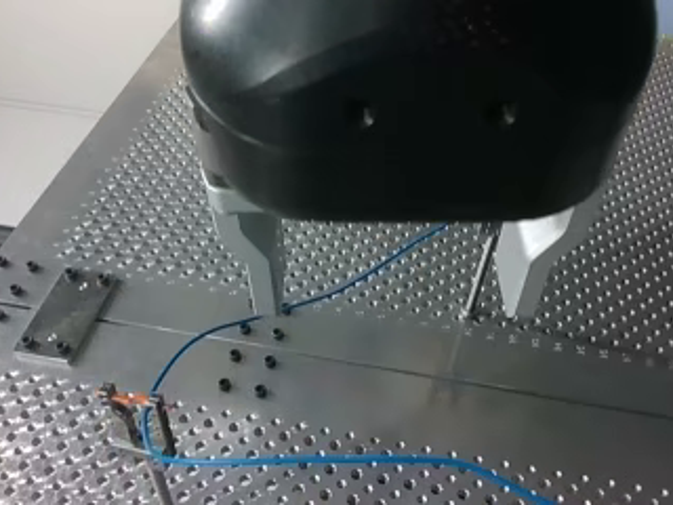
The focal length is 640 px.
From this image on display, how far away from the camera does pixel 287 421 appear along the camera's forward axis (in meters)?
0.503

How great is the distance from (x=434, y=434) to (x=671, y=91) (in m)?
0.656

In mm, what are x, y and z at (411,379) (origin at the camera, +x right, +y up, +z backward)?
(63, -108, -536)

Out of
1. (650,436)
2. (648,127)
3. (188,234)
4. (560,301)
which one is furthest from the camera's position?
(648,127)

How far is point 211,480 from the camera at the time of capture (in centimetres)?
46.6

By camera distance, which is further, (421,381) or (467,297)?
(467,297)

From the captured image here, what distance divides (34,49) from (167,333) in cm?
157.4

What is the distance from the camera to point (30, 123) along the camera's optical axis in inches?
75.69

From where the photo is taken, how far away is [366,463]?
48.1cm

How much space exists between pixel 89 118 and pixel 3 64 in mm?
270

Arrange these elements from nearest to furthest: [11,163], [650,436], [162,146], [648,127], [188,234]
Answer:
[650,436] → [188,234] → [162,146] → [648,127] → [11,163]

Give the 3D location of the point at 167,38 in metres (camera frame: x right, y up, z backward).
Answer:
(-0.241, 0.303, -0.926)

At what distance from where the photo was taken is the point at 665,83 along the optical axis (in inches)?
35.46

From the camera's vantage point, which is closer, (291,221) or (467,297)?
(467,297)

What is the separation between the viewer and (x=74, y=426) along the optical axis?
49.8 centimetres

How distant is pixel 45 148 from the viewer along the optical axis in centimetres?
183.7

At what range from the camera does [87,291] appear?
0.584 m

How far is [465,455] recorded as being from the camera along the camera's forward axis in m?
0.488

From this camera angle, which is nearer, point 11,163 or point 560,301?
point 560,301

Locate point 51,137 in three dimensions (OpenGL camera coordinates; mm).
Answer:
(-822, 330, -1876)

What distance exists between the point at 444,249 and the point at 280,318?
18.8 centimetres

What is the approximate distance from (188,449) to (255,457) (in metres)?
0.052
